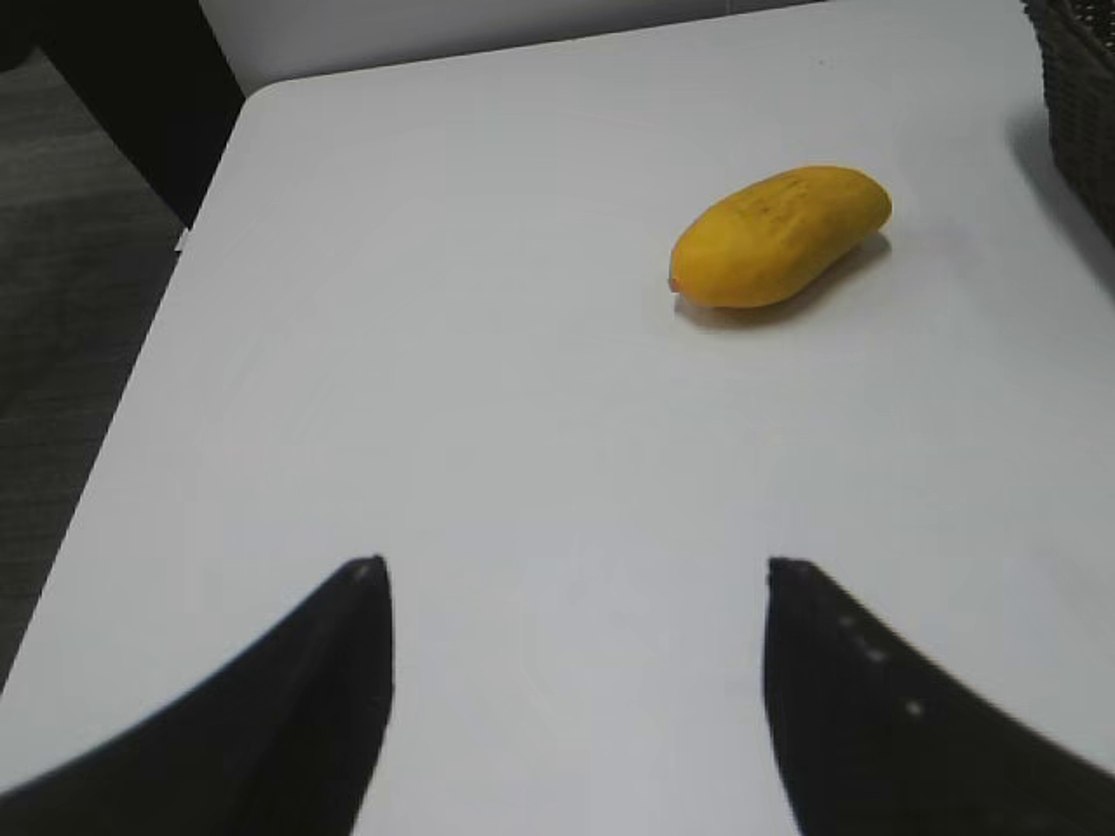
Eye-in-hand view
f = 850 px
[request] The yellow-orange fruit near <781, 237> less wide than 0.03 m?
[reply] no
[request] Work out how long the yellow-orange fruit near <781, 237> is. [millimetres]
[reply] approximately 115 mm
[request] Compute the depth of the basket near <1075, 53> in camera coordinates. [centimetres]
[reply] approximately 40 cm
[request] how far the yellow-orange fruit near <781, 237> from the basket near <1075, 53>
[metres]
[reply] approximately 0.15 m
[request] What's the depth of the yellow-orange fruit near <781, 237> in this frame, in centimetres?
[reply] approximately 41 cm
